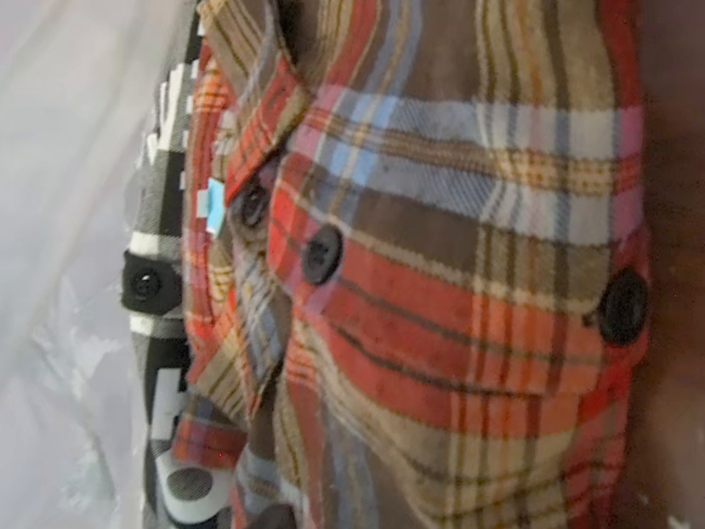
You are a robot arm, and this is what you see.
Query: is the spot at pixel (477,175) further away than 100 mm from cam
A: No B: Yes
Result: A
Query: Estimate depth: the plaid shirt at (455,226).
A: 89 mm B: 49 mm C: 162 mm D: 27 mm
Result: A
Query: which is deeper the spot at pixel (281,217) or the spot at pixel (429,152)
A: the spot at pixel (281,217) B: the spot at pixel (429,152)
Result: A
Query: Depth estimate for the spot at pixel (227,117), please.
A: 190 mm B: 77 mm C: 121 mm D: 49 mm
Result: A
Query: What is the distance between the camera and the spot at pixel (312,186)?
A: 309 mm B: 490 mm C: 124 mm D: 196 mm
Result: C
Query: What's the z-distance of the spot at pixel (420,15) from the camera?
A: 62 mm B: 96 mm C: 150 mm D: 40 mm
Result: B
